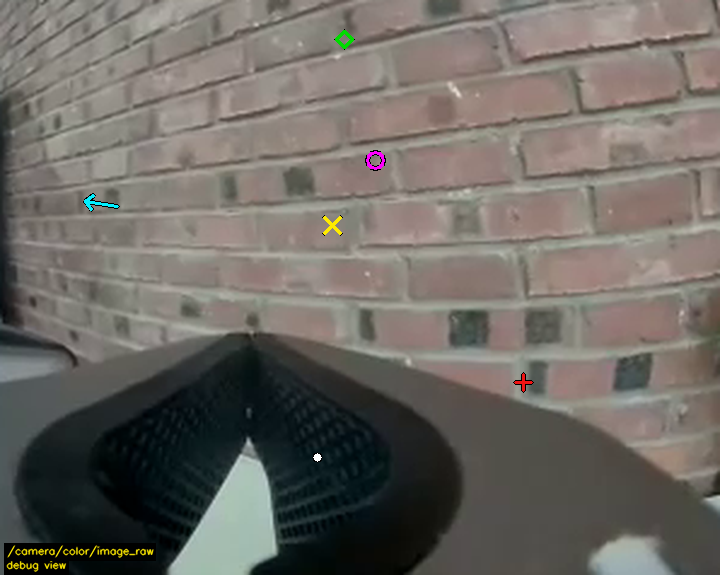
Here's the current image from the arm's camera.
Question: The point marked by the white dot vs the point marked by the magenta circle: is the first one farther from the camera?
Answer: No.

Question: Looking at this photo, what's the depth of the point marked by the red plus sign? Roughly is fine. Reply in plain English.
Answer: The depth is 16 inches.

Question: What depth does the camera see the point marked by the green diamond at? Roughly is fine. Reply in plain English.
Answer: Its depth is about 14 inches.

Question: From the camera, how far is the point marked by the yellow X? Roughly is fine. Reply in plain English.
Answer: Estimated at 17 inches.

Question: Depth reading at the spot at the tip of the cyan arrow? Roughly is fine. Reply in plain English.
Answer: Its depth is about 21 inches.

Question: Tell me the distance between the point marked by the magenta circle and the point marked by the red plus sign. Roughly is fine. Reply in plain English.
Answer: It comes to 11 inches.

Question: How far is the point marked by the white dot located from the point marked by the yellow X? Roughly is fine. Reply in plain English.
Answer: Around 14 inches.

